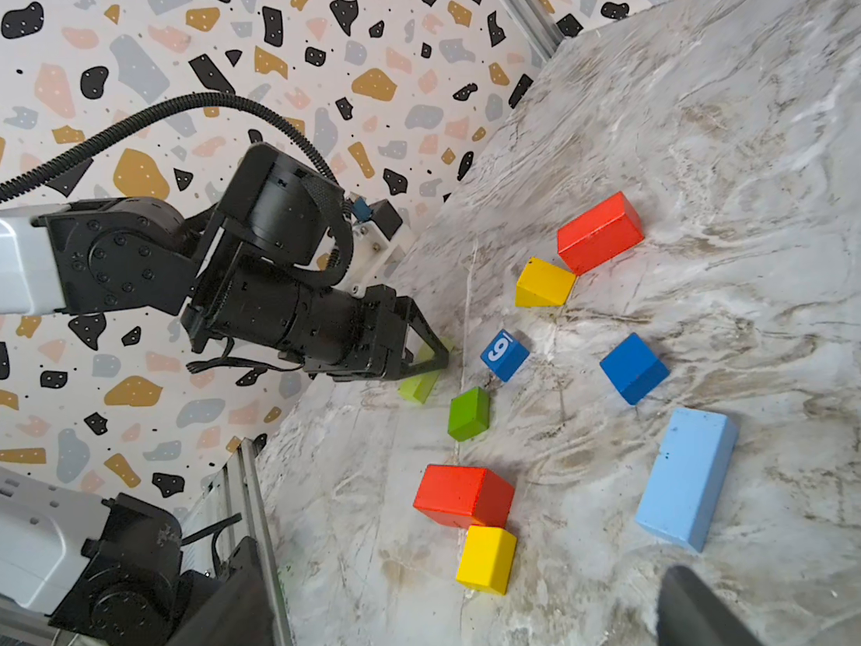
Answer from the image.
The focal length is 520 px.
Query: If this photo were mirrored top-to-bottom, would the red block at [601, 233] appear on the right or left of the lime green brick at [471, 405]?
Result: right
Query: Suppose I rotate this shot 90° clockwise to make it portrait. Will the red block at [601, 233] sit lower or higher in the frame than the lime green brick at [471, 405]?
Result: lower
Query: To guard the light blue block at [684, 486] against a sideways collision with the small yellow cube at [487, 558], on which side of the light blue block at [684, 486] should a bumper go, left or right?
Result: left
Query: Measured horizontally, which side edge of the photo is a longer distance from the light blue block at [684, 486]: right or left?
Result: left
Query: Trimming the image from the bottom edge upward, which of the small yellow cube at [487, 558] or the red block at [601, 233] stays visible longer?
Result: the red block
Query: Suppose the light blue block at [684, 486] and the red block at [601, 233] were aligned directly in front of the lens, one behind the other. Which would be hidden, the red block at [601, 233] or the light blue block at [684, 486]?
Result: the red block
